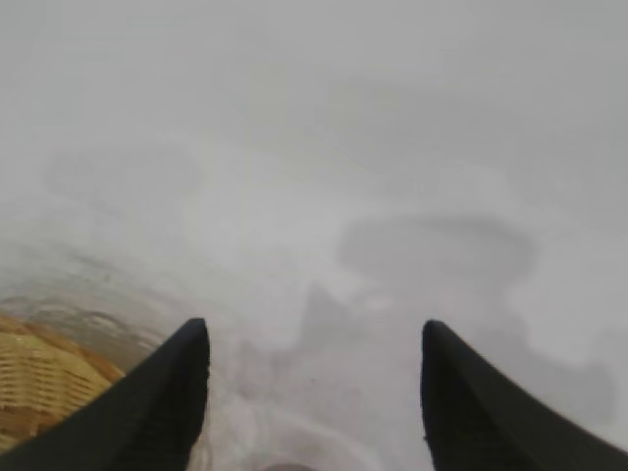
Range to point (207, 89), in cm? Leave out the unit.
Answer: 27.2
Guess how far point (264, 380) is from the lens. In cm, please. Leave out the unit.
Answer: 23.9
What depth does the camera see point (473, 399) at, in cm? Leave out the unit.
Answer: 8.8
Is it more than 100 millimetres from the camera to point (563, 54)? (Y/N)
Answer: Y
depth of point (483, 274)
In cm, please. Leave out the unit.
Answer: 22.4
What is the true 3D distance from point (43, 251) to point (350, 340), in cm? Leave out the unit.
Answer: 17.6
